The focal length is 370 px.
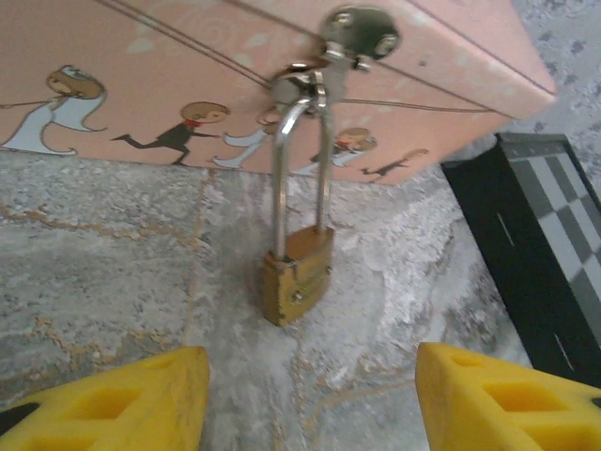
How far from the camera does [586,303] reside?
8.59 inches

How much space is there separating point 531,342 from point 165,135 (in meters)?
0.245

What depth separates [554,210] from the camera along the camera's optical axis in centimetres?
24.6

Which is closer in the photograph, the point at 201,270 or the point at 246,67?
the point at 246,67

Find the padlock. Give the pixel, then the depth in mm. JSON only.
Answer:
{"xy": [299, 279], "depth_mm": 119}

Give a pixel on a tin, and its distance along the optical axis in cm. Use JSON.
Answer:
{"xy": [140, 84], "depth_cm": 8.6}

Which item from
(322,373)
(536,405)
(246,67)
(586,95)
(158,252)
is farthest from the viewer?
(586,95)

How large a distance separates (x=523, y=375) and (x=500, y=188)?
0.615ft

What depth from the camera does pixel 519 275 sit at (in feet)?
0.759

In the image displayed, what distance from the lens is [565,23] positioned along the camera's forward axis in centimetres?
39.6

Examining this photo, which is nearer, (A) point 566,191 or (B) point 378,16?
(B) point 378,16

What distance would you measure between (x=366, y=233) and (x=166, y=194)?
9.7cm

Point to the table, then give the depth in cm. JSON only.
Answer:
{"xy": [102, 254], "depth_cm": 10.5}

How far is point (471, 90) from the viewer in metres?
0.125

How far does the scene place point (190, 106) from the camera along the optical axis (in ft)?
0.324

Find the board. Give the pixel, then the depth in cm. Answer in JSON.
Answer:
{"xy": [555, 241], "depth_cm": 22.6}

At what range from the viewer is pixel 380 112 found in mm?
125

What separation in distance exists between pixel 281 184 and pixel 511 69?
0.290 ft

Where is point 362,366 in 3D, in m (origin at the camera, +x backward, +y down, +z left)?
(-0.149, 0.057, -0.023)

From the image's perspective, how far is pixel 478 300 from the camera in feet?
0.734

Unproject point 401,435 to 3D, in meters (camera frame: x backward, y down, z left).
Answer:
(-0.148, 0.085, -0.039)
